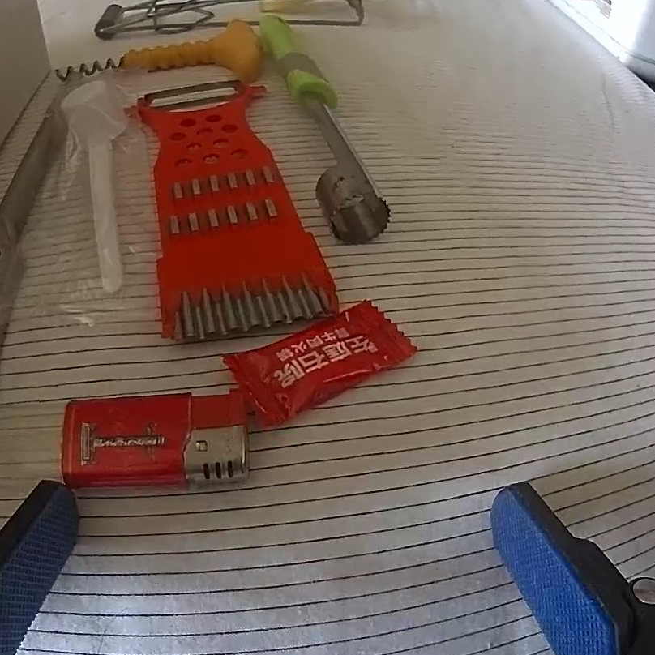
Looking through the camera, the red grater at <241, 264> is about 14.7 cm away.
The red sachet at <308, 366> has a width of 2.0 cm.
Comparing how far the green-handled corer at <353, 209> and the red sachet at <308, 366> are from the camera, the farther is the green-handled corer.
